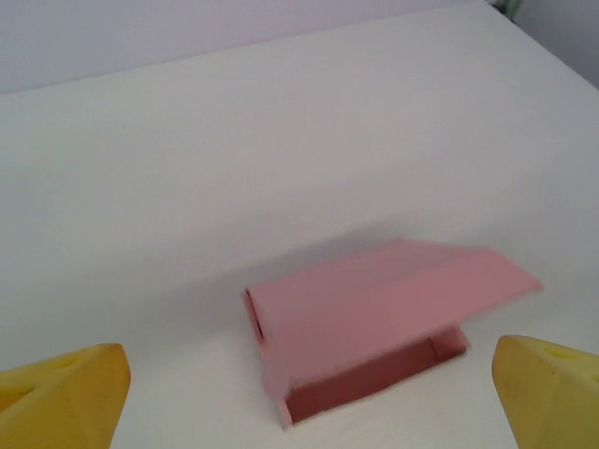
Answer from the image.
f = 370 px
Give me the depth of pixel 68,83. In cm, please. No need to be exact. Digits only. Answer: 44
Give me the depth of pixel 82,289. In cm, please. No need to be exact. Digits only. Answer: 31
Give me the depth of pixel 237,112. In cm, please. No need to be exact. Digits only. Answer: 45
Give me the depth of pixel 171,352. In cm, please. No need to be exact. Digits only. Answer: 29
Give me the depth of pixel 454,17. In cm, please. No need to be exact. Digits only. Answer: 63
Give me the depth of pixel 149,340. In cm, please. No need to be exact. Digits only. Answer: 30
